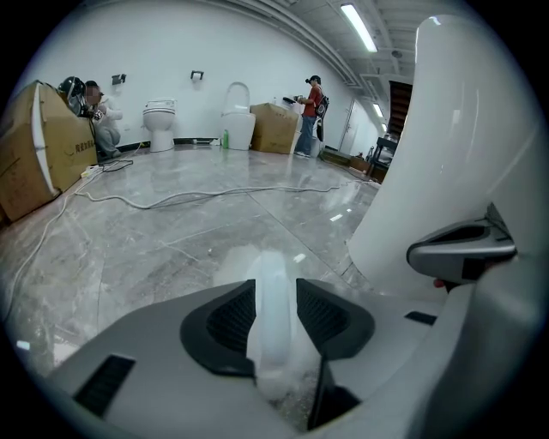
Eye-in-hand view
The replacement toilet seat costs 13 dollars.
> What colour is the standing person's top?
Red
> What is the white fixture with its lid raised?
A toilet
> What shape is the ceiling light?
Long and thin, like a bar
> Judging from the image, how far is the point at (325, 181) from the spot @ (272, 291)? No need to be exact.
about 852 millimeters
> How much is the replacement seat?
The replacement seat costs 13 dollars.
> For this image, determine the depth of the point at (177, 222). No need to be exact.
about 256 millimeters
